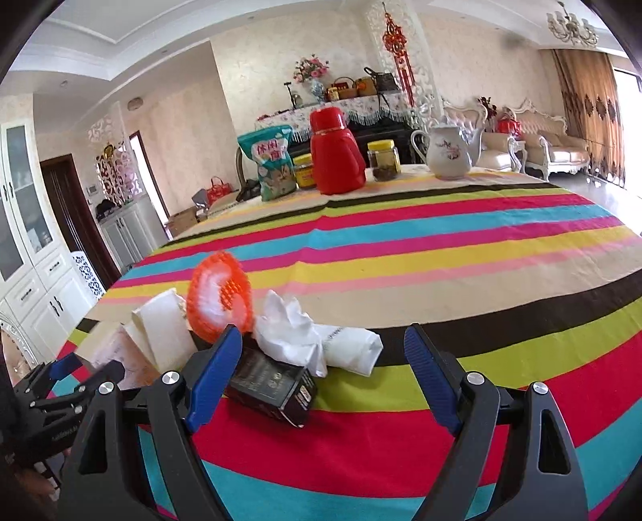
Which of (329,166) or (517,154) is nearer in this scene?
(329,166)

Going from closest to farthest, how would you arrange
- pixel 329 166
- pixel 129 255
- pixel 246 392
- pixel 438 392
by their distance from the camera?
1. pixel 438 392
2. pixel 246 392
3. pixel 329 166
4. pixel 129 255

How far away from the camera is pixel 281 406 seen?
13.9cm

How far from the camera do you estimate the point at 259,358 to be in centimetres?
17.5

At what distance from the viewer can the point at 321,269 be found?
0.339 m

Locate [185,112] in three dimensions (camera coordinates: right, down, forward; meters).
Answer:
(-2.216, -2.472, 2.980)

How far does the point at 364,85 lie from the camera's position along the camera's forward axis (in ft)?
6.478

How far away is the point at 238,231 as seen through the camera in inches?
22.91

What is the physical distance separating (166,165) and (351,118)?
3184 millimetres

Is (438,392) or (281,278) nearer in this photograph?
(438,392)

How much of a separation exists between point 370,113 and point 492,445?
257.6 centimetres

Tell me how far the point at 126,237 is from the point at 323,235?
3354mm

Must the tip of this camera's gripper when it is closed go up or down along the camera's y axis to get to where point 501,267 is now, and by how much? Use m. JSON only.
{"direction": "up", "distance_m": 0.033}

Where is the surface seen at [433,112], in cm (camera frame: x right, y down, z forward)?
(98.7, -136.6, 174.9)

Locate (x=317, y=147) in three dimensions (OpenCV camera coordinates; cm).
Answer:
(-1.6, -30.9, 59.9)

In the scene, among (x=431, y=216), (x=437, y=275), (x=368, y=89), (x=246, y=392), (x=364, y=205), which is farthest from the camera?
(x=368, y=89)

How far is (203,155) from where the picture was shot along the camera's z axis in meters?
3.396

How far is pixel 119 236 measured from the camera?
8.117ft

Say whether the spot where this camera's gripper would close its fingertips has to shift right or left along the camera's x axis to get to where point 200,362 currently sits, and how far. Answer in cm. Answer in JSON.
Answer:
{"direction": "left", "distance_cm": 4.9}

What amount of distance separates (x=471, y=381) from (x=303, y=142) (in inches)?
94.34

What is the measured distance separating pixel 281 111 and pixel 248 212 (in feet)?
6.724

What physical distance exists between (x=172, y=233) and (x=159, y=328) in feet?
13.650

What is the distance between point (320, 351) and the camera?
0.168m

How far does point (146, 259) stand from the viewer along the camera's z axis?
0.638m

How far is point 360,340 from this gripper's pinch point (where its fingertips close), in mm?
66

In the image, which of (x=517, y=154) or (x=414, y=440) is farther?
(x=517, y=154)

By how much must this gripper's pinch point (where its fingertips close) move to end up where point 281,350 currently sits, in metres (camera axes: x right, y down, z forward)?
(-0.029, 0.021, 0.030)
